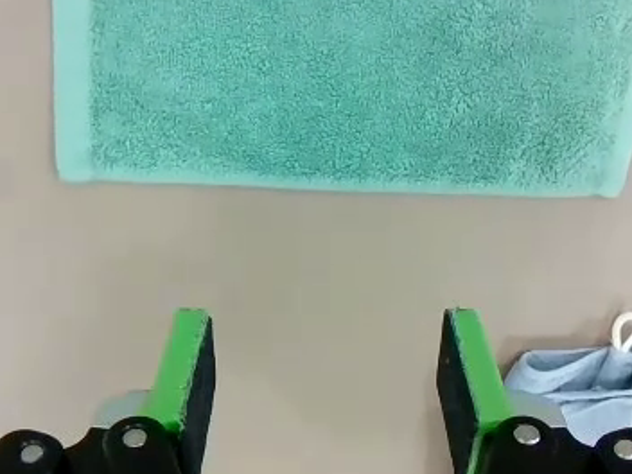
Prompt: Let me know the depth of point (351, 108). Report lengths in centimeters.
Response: Roughly 33.1 cm.

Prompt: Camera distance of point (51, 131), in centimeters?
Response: Roughly 30.8 cm.

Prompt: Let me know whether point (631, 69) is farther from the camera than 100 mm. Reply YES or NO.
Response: YES.

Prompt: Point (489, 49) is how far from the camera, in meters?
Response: Roughly 0.329 m.

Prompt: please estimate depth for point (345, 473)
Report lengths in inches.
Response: Roughly 18.3 in.

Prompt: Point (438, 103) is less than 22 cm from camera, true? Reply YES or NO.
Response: NO.

